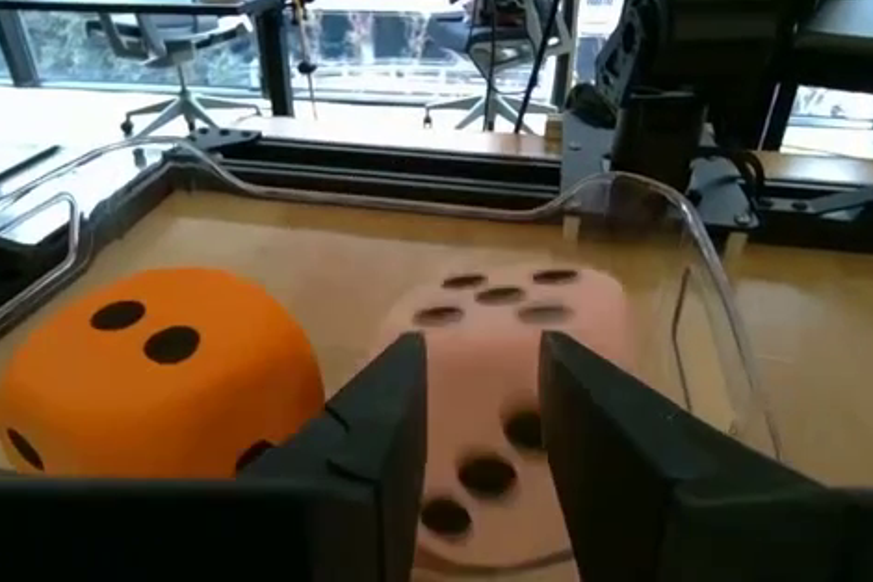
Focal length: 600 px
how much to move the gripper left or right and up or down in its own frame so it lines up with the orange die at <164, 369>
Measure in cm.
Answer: 8 left, then 4 down
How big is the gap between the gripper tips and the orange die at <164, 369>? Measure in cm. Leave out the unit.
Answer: 11
